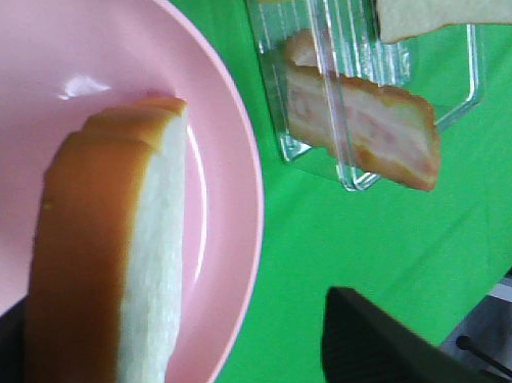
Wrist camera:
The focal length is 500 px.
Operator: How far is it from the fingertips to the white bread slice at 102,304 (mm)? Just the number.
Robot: 43
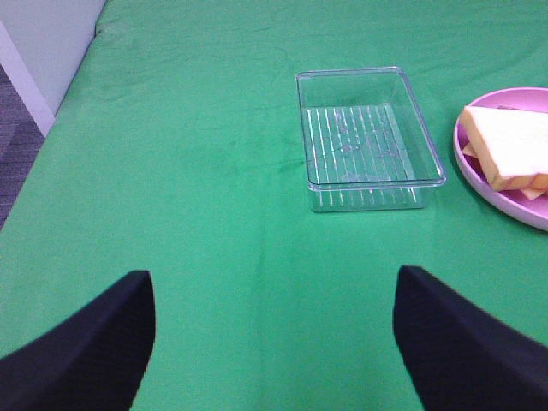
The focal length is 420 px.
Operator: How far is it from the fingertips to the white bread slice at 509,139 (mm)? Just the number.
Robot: 404
